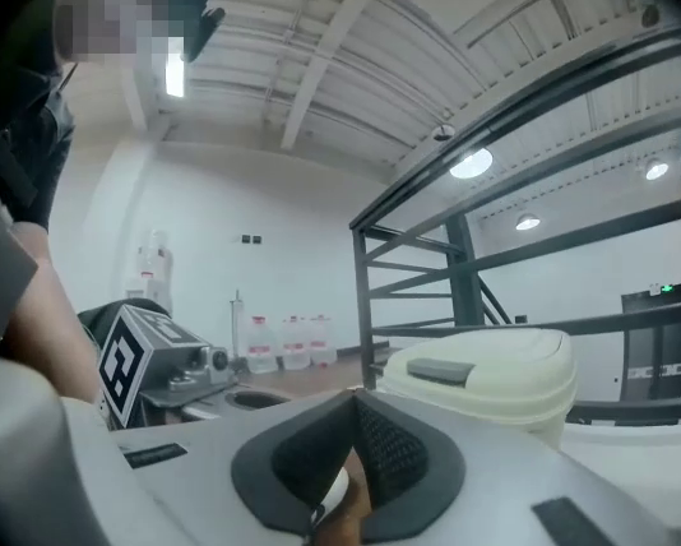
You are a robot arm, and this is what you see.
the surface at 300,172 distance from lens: 9.4 ft
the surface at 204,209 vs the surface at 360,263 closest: the surface at 360,263
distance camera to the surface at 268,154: 8.9 ft
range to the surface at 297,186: 9.2 ft
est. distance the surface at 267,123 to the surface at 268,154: 1.7 ft
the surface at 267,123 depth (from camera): 8.3 ft
